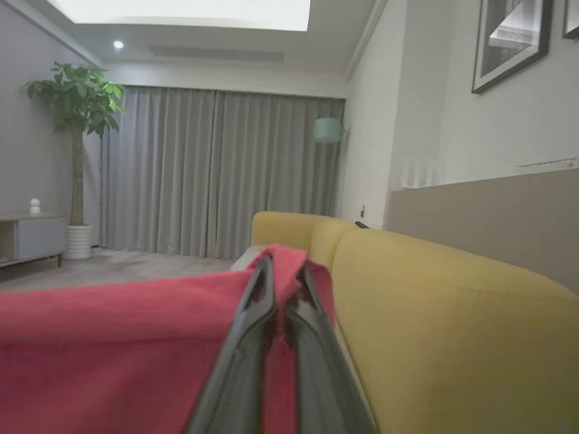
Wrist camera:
[request] So how far is the surface at (356, 90) from the surface at (502, 24), in metres? Return JSON.
[reply] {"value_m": 1.82}
[request] Tell me whether the surface at (502, 24) is closer to the camera than the surface at (17, 123). Return JSON.
[reply] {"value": true}
[request] Measure the straight-line distance from the surface at (308, 144) to the surface at (17, 123). [metres] Return JSON.
[reply] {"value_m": 2.81}
[request] How much distance separates the camera from the surface at (356, 90), in metres? Return JSON.
[reply] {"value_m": 3.01}
[request] How far is the surface at (308, 144) from where the picture was taken, in metres? Return JSON.
[reply] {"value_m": 3.63}
[request] Estimate how far from the lens the surface at (8, 26) is. [metres] Return JSON.
[reply] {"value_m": 2.32}
[request] In terms of distance to the camera, which is greater: the surface at (194, 84) or the surface at (93, 23)? Return JSON.
[reply] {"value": "surface at (194, 84)"}
